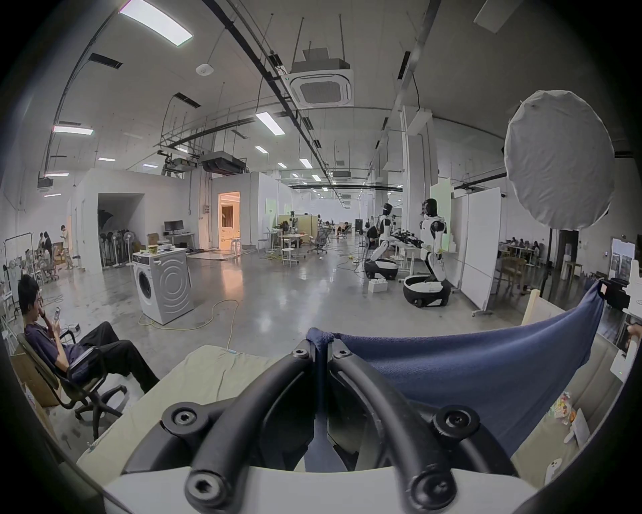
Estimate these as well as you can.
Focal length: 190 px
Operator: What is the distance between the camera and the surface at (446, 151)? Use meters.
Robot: Around 5.184 meters
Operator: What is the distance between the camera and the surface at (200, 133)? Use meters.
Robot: Around 3.842 meters
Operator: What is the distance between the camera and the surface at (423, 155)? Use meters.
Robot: Around 4.785 meters
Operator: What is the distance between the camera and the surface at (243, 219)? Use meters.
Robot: Around 6.426 meters
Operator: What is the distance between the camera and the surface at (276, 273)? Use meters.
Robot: Around 4.157 meters
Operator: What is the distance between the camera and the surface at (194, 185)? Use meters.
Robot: Around 5.814 meters
